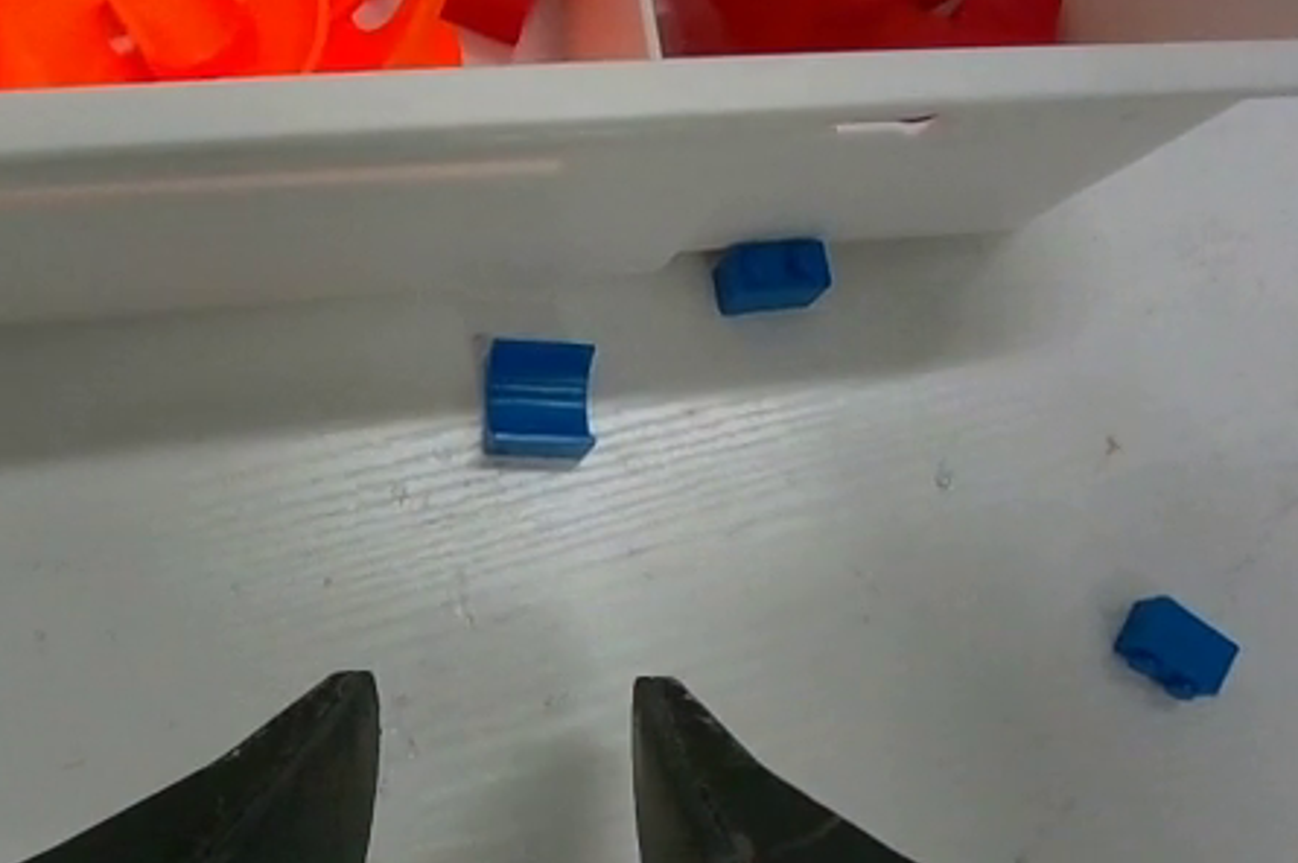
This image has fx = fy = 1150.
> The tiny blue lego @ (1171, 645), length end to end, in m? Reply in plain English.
around 0.019 m
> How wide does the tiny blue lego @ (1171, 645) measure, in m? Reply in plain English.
I'd say 0.012 m.
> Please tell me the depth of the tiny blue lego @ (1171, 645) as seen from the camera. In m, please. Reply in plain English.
About 0.187 m.
